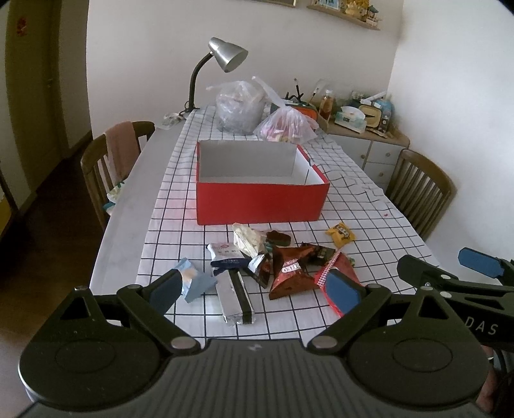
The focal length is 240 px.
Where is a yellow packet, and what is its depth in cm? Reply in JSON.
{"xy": [341, 234], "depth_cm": 49.8}
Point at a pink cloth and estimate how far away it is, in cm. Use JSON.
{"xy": [122, 141], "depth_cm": 86.3}
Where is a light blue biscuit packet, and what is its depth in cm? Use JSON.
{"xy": [197, 282], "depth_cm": 35.9}
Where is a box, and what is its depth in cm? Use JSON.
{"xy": [241, 193], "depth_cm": 46.0}
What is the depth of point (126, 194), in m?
0.557
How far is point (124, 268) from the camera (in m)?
0.385
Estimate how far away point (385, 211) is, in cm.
62.6
